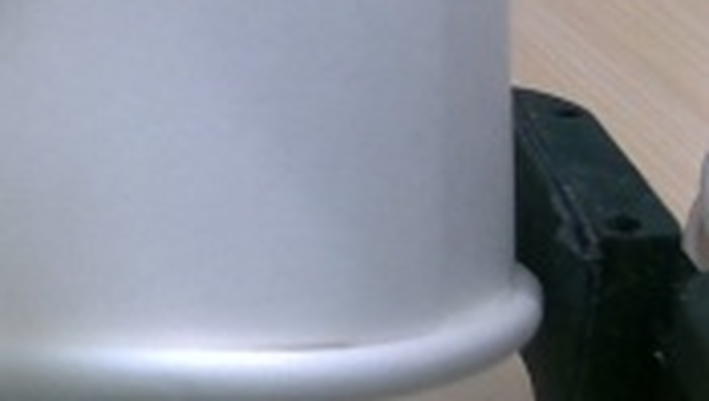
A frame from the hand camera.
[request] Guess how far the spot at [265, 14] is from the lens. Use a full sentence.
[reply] The spot at [265, 14] has a depth from the camera of 6.2 cm.
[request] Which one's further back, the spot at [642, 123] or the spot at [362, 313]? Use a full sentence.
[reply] Comparing the spot at [362, 313] and the spot at [642, 123], the more distant object is the spot at [642, 123].
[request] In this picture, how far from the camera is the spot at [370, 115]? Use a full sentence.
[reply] The camera is separated from the spot at [370, 115] by 6.7 cm.
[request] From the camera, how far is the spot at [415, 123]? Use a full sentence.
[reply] The spot at [415, 123] appears at a camera distance of 7.0 cm.
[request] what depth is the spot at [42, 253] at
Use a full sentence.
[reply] From the viewpoint of this photo, the spot at [42, 253] is 6.2 cm away.
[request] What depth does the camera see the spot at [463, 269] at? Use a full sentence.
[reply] Measured from the camera, the spot at [463, 269] is 7.4 cm away.
